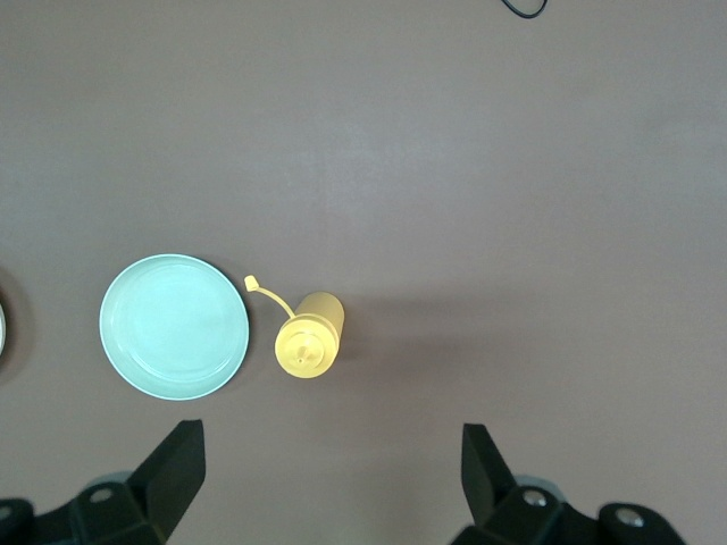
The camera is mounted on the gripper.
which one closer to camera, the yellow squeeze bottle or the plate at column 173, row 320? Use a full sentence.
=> Comparing how far the yellow squeeze bottle and the plate at column 173, row 320 are from the camera, the nearer is the yellow squeeze bottle.
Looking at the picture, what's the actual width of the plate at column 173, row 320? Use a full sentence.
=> The plate at column 173, row 320 has a width of 19.8 centimeters.
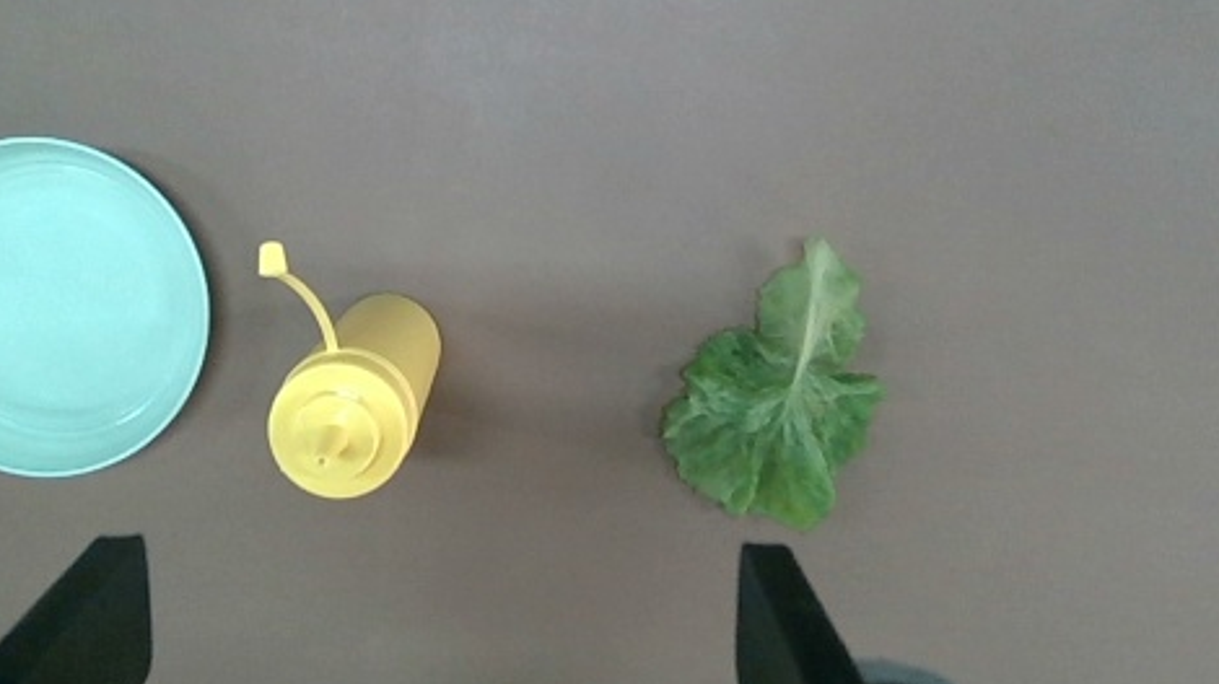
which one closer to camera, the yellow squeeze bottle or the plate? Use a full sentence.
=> Comparing how far the yellow squeeze bottle and the plate are from the camera, the nearer is the yellow squeeze bottle.
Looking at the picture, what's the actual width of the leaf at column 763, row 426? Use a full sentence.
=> The leaf at column 763, row 426 has a width of 10.7 centimeters.
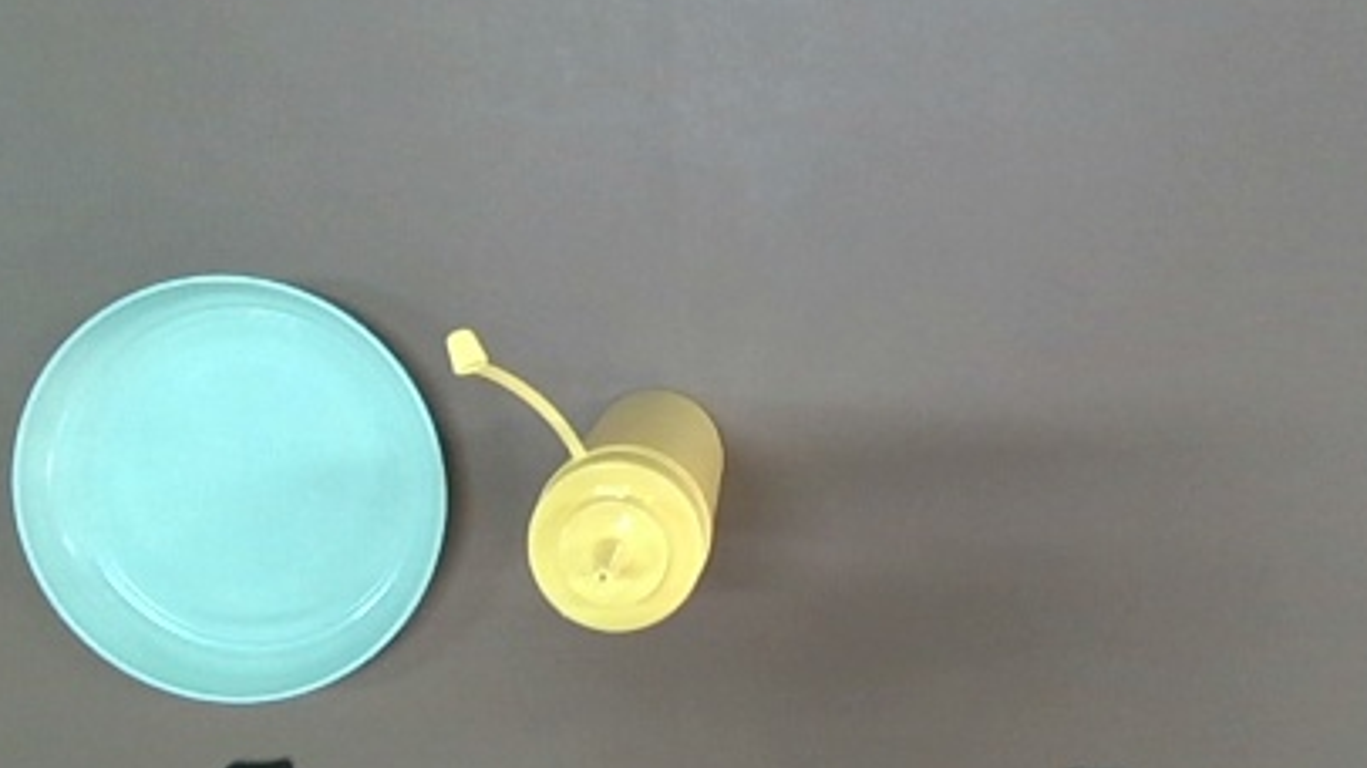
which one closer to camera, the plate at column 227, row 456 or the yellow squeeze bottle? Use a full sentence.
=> Comparing how far the plate at column 227, row 456 and the yellow squeeze bottle are from the camera, the nearer is the yellow squeeze bottle.
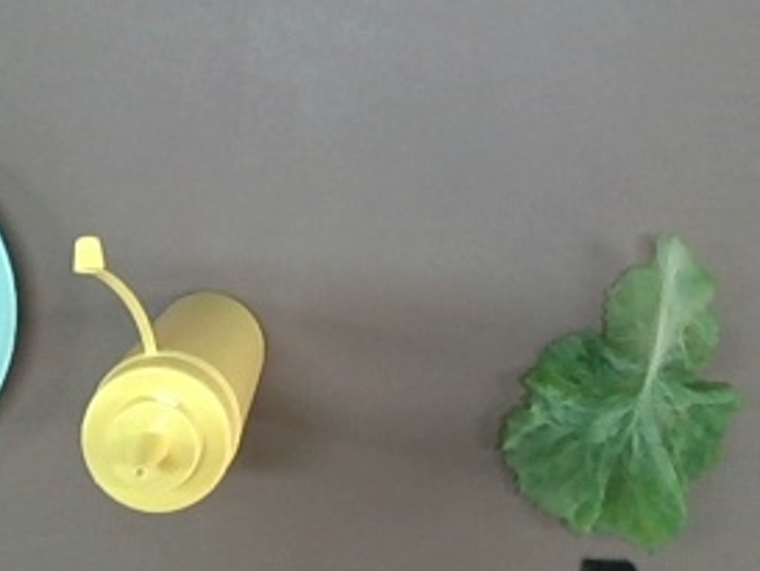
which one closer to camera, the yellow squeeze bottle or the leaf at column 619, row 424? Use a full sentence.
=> Comparing how far the yellow squeeze bottle and the leaf at column 619, row 424 are from the camera, the nearer is the yellow squeeze bottle.
